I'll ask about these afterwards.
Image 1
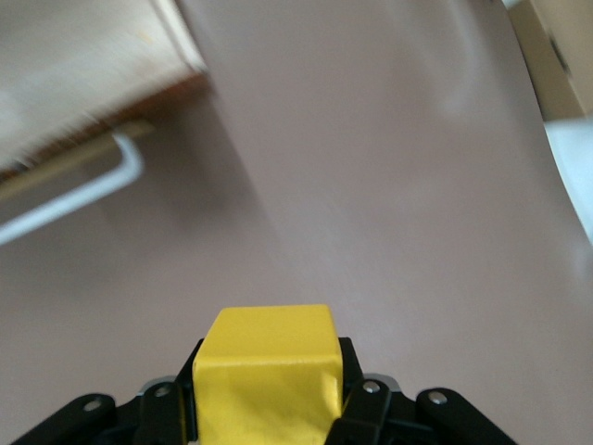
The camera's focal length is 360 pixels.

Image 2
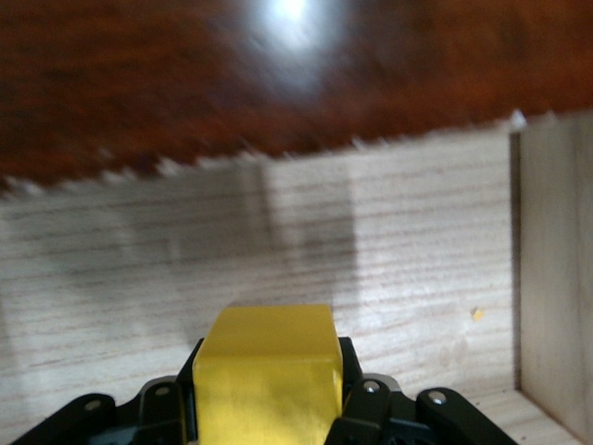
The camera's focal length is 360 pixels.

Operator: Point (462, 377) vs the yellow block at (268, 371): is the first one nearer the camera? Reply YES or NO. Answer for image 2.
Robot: NO
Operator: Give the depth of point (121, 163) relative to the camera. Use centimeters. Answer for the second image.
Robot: 6.6
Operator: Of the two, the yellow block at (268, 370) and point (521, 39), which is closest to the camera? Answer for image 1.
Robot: yellow block at (268, 370)
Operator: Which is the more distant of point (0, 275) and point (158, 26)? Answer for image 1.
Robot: point (0, 275)
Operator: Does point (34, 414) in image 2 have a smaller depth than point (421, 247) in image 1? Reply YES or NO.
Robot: YES
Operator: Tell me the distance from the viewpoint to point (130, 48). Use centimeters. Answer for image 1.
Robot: 29.4
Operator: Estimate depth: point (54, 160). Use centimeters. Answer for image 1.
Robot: 26.0
